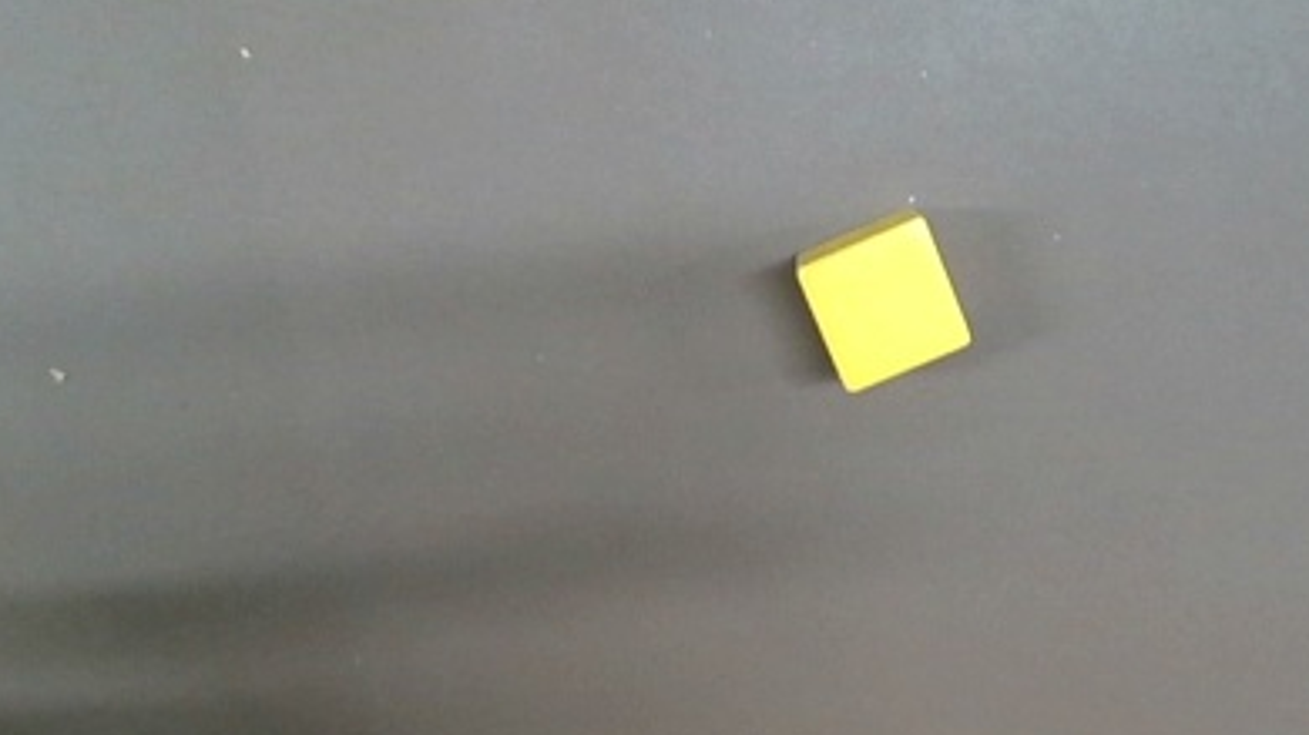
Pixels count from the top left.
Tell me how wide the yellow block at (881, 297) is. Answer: Approximately 4.8 cm
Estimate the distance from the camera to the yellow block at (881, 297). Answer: Approximately 46.7 cm
